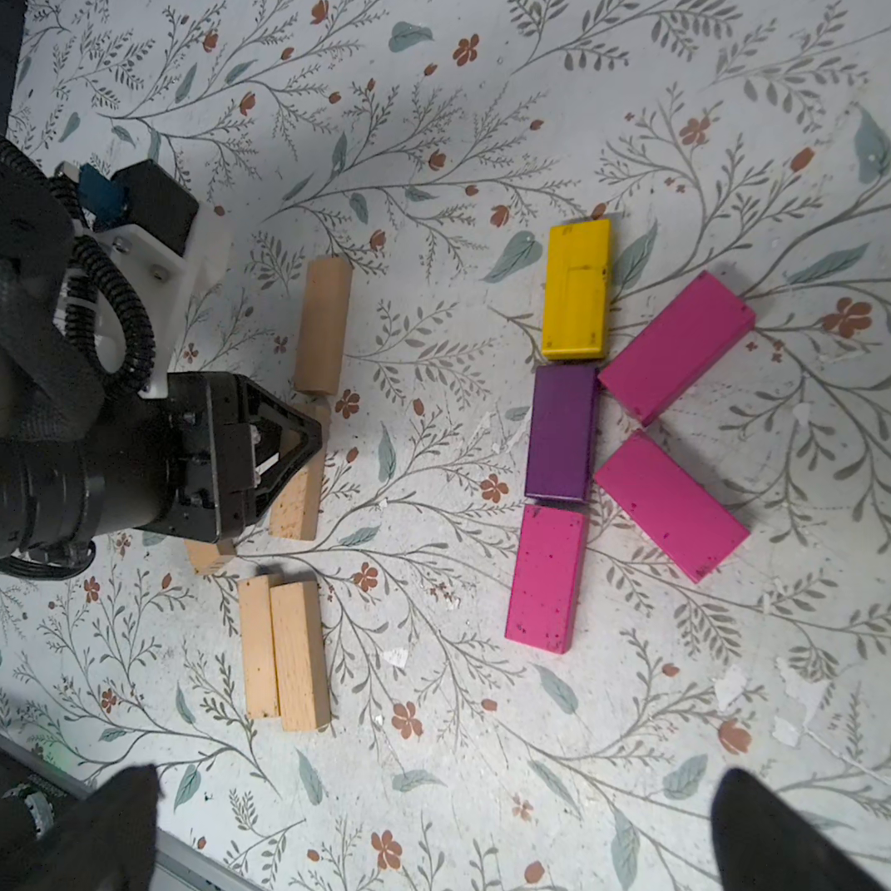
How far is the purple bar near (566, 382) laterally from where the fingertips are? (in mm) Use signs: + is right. 58
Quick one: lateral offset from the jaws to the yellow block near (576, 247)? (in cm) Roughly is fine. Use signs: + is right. 6
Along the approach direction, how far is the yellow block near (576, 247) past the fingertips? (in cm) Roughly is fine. 22
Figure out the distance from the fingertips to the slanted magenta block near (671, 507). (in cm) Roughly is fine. 18
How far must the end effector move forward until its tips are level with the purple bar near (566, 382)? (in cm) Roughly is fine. 19
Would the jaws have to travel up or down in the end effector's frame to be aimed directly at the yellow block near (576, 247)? up
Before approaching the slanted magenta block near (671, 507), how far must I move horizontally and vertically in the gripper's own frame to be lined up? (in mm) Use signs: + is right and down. 97, 27
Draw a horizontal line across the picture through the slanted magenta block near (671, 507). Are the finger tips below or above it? below
